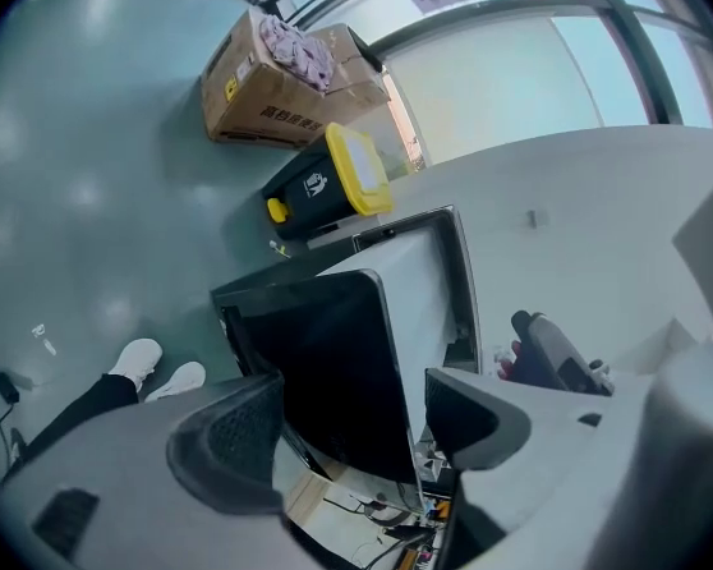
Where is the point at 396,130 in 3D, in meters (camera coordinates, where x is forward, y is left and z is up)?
(1.048, -0.268, 1.010)

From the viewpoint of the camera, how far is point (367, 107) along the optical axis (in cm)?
83.3

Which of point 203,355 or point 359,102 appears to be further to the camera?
point 359,102

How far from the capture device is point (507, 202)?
2.367ft

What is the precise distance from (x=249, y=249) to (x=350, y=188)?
21.04 inches

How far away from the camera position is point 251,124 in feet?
2.195

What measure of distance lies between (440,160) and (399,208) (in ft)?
1.605

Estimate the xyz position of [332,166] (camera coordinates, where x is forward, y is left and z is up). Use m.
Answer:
(0.626, 0.084, 0.427)

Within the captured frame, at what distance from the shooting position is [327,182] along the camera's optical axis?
2.208ft

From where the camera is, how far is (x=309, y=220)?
2.729 feet

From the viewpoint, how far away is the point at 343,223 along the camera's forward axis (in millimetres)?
1072

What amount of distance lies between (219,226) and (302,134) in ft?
2.335

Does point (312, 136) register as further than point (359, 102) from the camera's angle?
Yes

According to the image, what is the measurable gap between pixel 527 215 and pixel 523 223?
41mm

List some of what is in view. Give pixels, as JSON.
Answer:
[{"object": "washing machine", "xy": [326, 350]}]

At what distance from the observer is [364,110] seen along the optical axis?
0.853m

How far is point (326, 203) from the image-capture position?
724 mm

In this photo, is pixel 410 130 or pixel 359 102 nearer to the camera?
pixel 359 102
